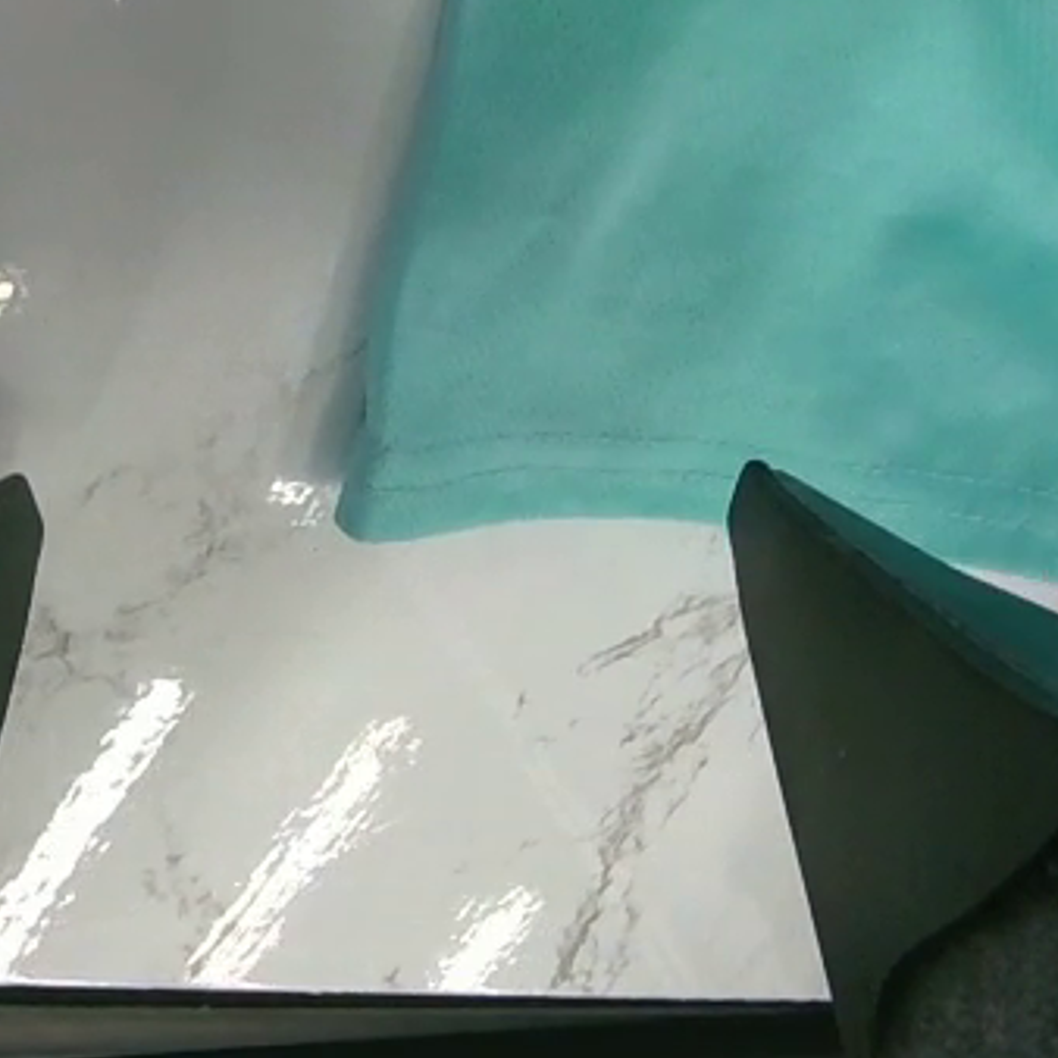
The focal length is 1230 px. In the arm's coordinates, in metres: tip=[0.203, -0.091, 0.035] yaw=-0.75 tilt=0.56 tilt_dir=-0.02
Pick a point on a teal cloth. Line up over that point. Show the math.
Teal cloth: at (906, 61)
Going straight down, the gripper lands at: (293, 393)
Offset right in the picture ≈ 0.099 m
Offset up in the picture ≈ 0.036 m
Picture right, in the arm's axes = (cos(yaw), sin(yaw)) = (cos(-0.75), sin(-0.75)) = (0.732, -0.682)
Picture up, in the arm's axes = (-sin(yaw), cos(yaw)) = (0.682, 0.732)
Move = offset right × picture right + offset up × picture up = 0.099 × (0.732, -0.682) + 0.036 × (0.682, 0.732) = (0.097, -0.041) m
Goal = tip + move = (0.203, -0.091) + (0.097, -0.041) = (0.300, -0.132) m
Length of the move = √(0.097² + (-0.041)²) = 0.105 m
Lined up already (within 0.02 m)? 0.105 ≥ 0.02, so no
